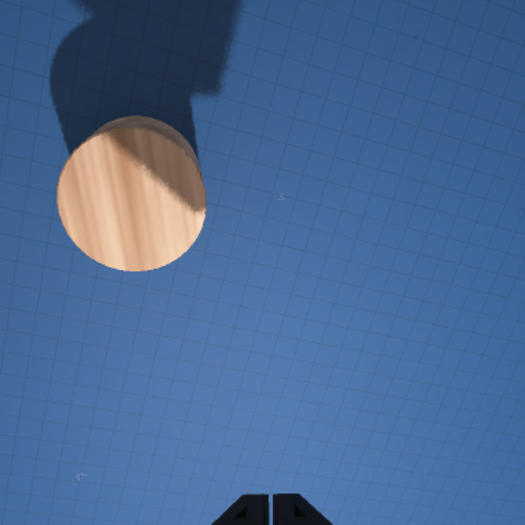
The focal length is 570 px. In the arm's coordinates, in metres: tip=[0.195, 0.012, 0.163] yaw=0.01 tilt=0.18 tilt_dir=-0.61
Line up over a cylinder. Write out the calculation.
Cylinder: pixel (133, 195)
Spot straight below the gripper: (226, 311)
Gap right in the image: about -0.027 m
Gap up in the image: about 0.055 m
Image right, in the arm's axes = (cos(yaw), sin(yaw)) = (cos(0.01), sin(0.01)) = (1.000, 0.010)
Image up, in the arm's axes = (-sin(yaw), cos(yaw)) = (-0.010, 1.000)
Move = gap right * image right + gap up * image up = -0.027 * (1.000, 0.010) + 0.055 * (-0.010, 1.000) = (-0.028, 0.055) m
Goal = tip + move = (0.195, 0.012) + (-0.028, 0.055) = (0.167, 0.067) m
Distance to move = sqrt((-0.028)^2 + 0.055^2) = 0.062 m
Already lined up (within 0.02 m)? 0.062 >= 0.02, so no
